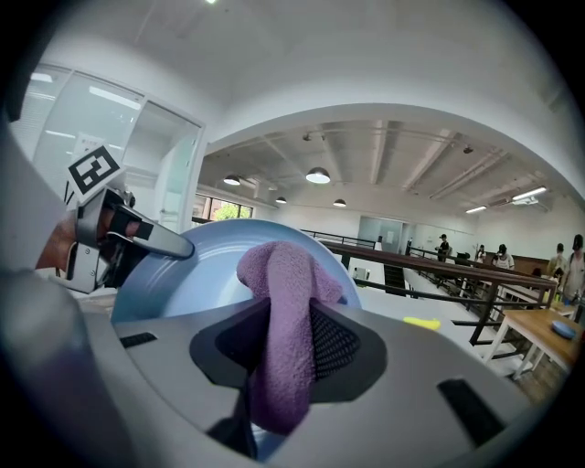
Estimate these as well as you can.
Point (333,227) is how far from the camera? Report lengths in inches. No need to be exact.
It's 263 in away.
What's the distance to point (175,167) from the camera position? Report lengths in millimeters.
1724 mm or so.
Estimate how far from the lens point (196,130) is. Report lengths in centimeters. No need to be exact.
Maybe 169 cm.
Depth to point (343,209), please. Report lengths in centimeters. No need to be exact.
Looks like 651 cm.
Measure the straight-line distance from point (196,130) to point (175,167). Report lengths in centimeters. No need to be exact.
roughly 71 cm
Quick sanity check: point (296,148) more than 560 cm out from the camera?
no
